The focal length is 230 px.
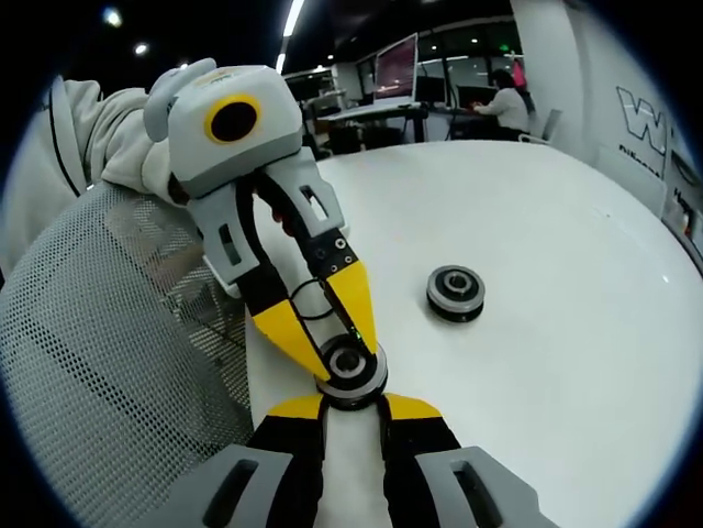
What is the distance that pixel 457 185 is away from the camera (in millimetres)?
311

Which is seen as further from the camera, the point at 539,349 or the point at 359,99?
the point at 359,99

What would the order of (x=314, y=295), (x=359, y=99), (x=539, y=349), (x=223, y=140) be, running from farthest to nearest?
(x=359, y=99), (x=314, y=295), (x=539, y=349), (x=223, y=140)

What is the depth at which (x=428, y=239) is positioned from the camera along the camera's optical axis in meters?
0.220

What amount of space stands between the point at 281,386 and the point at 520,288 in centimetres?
19.6

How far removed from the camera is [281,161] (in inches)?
4.89

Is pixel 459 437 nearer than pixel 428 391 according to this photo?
Yes

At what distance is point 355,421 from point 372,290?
0.326 feet

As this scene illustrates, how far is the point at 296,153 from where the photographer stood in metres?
0.126

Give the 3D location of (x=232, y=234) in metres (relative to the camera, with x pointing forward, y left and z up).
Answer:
(0.110, 0.065, 0.024)

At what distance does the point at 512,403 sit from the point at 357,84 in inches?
212.08

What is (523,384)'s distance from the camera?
0.105 meters

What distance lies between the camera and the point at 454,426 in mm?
100

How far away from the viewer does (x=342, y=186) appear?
35.4cm

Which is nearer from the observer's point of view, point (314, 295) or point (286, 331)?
point (286, 331)

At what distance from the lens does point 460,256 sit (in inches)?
7.71

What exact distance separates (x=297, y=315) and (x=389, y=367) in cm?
6.5

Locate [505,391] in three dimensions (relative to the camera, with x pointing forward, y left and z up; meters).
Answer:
(0.106, -0.091, -0.067)

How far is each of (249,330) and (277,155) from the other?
0.130 metres

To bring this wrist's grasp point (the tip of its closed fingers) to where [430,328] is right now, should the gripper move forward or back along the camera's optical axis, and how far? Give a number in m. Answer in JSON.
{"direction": "forward", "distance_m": 0.024}

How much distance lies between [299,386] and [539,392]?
154 millimetres

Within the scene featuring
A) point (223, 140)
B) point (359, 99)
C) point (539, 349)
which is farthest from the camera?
point (359, 99)

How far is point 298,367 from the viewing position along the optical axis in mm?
142

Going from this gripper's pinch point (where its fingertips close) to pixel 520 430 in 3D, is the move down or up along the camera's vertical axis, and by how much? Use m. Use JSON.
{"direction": "down", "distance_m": 0.024}

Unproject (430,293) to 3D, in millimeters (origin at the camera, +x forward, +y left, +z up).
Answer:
(149, -50, -9)

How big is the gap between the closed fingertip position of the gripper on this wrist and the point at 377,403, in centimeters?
1.6

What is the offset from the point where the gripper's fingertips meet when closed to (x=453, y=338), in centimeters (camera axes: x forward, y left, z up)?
(1.5, -6.1, 2.3)
